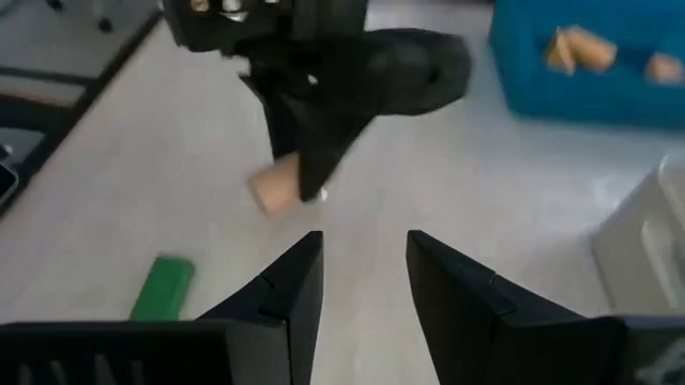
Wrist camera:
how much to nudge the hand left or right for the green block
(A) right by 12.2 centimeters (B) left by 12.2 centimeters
(B)

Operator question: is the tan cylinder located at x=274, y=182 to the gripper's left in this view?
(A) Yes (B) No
(A)

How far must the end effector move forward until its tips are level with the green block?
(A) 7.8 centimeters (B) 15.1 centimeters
(A)

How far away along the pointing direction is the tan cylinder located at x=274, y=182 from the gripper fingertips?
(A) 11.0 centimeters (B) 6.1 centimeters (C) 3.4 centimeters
(A)

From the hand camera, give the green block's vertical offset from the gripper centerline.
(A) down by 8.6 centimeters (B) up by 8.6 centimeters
(A)

